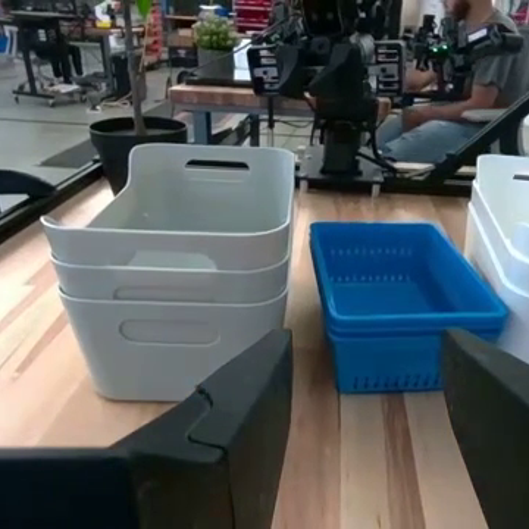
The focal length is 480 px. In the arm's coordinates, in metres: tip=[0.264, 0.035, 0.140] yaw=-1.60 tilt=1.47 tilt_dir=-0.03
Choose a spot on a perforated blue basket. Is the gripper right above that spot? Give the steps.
Perforated blue basket: pixel (403, 288)
Going straight down, the gripper lands: below the picture
Gap right in the picture: about 0.067 m
Gap up in the picture: about 0.314 m
Picture right, in the arm's axes = (cos(yaw), sin(yaw)) = (cos(-1.60), sin(-1.60)) = (-0.029, -1.000)
Picture up, in the arm's axes = (-sin(yaw), cos(yaw)) = (1.000, -0.029)
Move = gap right * picture right + gap up * picture up = 0.067 * (-0.029, -1.000) + 0.314 * (1.000, -0.029) = (0.312, -0.076) m
Goal = tip + move = (0.264, 0.035) + (0.312, -0.076) = (0.576, -0.041) m
Length of the move = sqrt(0.312^2 + (-0.076)^2) = 0.321 m
Lined up (within 0.02 m)? 0.321 >= 0.02, so no
